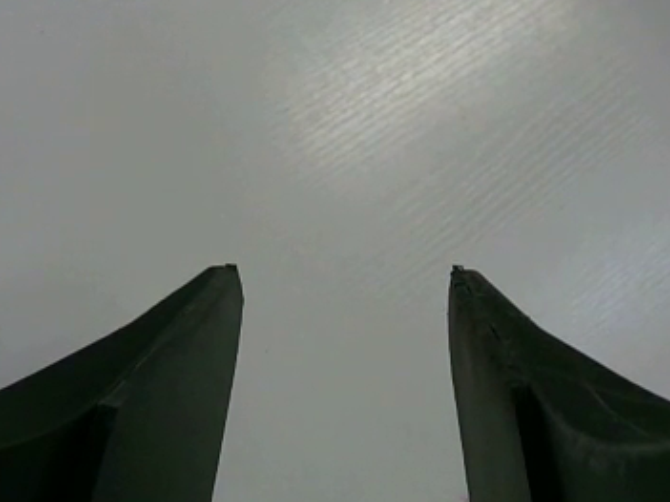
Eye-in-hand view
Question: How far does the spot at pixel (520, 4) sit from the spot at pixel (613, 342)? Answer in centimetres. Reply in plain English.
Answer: The estimated distance from the spot at pixel (520, 4) to the spot at pixel (613, 342) is 18.2 centimeters.

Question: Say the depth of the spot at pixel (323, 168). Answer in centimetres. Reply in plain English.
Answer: The spot at pixel (323, 168) sits 36.1 centimeters from the camera.

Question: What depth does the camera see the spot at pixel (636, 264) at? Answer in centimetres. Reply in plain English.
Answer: Relative to the camera, the spot at pixel (636, 264) sits at a depth of 38.9 centimeters.

